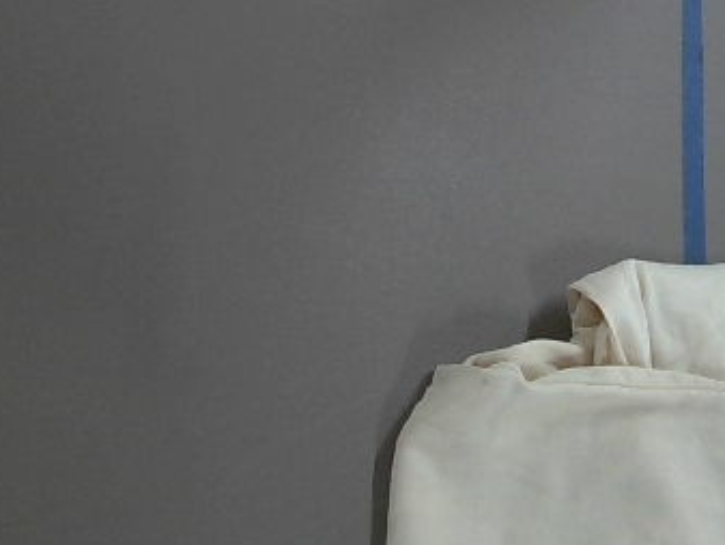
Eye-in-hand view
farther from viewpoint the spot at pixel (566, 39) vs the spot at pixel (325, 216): The spot at pixel (566, 39).
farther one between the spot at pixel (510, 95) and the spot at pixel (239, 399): The spot at pixel (510, 95).
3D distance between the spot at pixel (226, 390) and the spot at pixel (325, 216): 5.9 cm.
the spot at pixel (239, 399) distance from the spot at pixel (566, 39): 17.4 cm.
